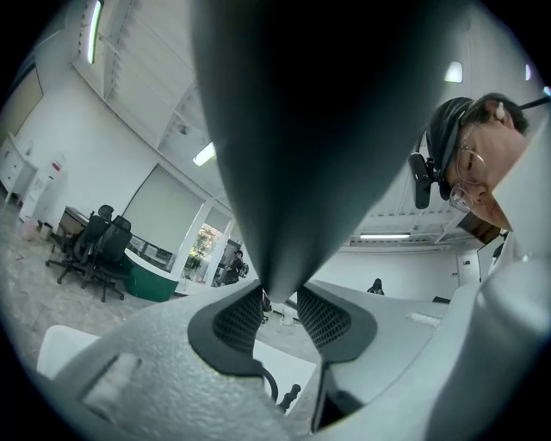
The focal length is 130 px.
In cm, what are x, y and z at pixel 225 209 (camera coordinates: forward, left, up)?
(385.5, 158.0, 23.6)

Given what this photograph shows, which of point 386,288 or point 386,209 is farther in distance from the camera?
point 386,288

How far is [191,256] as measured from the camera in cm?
298.1

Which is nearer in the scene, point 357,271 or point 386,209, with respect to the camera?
point 386,209

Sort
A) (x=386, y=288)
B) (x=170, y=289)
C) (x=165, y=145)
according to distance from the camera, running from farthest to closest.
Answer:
(x=386, y=288)
(x=165, y=145)
(x=170, y=289)

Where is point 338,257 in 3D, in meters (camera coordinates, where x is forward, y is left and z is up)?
(3.905, -2.017, -1.303)

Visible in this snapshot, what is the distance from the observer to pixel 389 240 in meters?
3.272

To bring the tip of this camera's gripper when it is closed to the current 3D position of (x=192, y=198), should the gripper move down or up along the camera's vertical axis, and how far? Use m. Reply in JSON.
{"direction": "up", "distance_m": 0.557}

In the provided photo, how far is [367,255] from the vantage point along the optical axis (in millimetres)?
3487

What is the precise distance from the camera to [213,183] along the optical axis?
314.4 cm

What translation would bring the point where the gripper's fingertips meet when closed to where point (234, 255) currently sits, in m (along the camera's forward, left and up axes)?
(3.884, 1.381, -1.181)

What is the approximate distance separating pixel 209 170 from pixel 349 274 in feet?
15.624

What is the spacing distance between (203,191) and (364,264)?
517.3 cm

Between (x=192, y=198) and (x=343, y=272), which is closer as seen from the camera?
(x=192, y=198)

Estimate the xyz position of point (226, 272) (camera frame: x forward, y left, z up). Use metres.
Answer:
(3.517, 1.480, -1.635)

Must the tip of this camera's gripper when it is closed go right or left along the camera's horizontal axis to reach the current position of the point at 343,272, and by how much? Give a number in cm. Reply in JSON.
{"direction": "right", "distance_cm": 205.0}

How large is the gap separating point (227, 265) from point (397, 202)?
4620 millimetres

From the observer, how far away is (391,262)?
9.848ft

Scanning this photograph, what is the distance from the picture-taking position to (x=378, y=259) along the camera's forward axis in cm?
324.8

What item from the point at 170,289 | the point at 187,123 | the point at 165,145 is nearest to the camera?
the point at 187,123

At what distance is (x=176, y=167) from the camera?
251.0 cm

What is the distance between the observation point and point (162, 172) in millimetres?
2410

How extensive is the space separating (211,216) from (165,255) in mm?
1592

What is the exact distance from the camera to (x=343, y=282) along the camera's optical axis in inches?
135.57

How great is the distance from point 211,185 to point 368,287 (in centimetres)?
526.8

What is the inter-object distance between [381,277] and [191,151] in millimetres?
5771

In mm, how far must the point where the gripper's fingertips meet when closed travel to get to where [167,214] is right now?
3593
